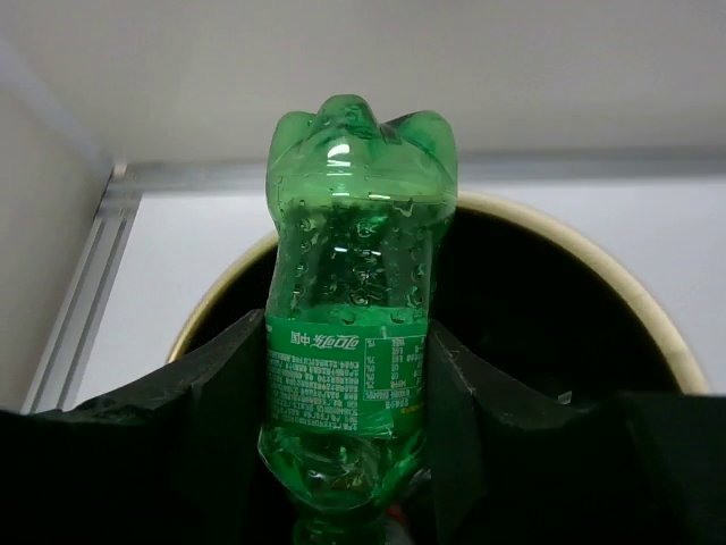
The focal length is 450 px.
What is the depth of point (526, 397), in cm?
7.9
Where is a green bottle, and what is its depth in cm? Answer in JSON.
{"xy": [349, 307], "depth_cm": 12.4}
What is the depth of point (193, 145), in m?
0.593
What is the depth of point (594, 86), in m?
0.468
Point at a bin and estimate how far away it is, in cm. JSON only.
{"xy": [590, 263], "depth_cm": 20.4}
